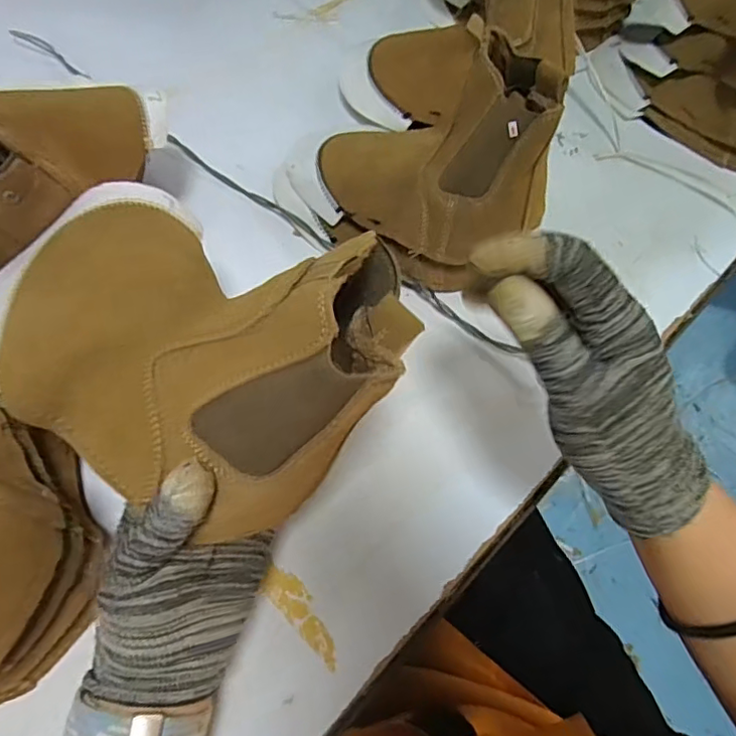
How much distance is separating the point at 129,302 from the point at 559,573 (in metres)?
0.476

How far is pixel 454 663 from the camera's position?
526 mm

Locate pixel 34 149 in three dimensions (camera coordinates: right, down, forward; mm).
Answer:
(-243, -160, 421)

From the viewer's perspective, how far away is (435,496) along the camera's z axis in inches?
16.35

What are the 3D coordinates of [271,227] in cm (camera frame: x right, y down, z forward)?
(-9.2, -13.4, 54.8)

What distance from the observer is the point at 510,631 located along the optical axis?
53.2 centimetres

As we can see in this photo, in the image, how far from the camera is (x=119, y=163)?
0.457 metres

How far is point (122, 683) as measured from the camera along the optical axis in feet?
0.899

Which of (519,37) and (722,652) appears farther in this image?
(519,37)

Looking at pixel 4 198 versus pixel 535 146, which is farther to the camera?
pixel 535 146

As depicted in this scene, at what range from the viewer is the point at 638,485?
26.7 centimetres

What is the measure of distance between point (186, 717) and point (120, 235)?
0.259 metres

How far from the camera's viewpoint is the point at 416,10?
29.25 inches

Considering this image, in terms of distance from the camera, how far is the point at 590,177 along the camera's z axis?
22.94 inches

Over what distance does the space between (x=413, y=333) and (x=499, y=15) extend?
375 mm

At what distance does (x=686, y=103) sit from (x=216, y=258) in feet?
1.660

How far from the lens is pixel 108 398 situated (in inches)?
11.07

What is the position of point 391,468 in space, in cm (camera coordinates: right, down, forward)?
(1.7, 7.3, 42.6)

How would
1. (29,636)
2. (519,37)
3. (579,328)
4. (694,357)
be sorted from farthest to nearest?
1. (694,357)
2. (519,37)
3. (29,636)
4. (579,328)

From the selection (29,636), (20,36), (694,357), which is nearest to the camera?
(29,636)

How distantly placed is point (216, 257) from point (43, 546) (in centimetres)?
29.8

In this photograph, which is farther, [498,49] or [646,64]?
[646,64]

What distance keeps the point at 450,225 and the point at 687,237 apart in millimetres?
246
